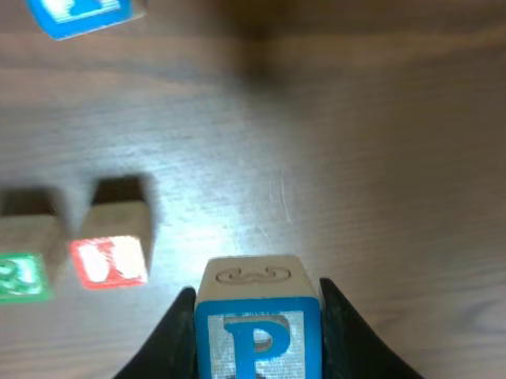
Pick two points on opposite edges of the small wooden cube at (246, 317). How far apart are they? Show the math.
True size ≈ 2.9 cm
Edge pixels: (195, 317), (319, 317)
Apparent size = 319 - 195 = 124 px
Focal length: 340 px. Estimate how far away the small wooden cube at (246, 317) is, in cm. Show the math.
Distance = focal length * true size / apparent size = 340 * 2.9 / 124 = 8.0 cm
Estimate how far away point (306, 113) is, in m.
0.170
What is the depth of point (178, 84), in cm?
15.6
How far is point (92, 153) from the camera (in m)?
0.166
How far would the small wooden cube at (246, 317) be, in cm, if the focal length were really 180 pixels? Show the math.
Distance = focal length * true size / apparent size = 180 * 2.9 / 124 = 4.2 cm
